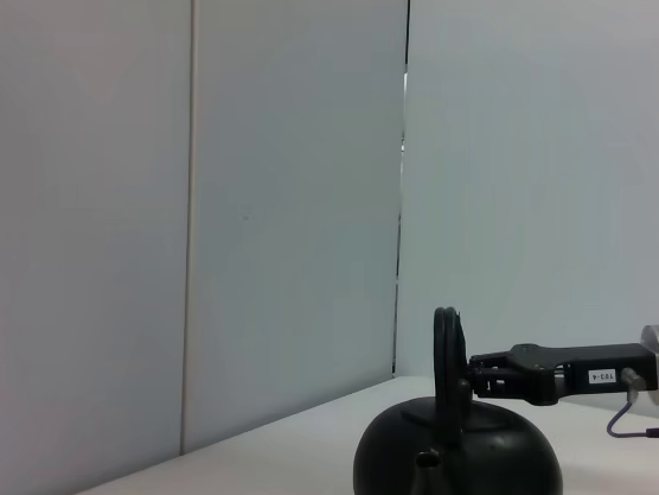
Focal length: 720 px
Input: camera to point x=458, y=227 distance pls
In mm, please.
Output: 925 millimeters
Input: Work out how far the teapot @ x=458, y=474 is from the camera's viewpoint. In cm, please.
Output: 41.4 centimeters
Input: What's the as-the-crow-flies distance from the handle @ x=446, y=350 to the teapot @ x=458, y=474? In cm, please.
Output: 7.1 centimeters
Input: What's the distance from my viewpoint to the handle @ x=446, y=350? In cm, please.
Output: 44.0 centimeters
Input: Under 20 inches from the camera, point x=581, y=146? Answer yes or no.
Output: no
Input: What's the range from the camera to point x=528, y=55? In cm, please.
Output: 86.9 centimeters
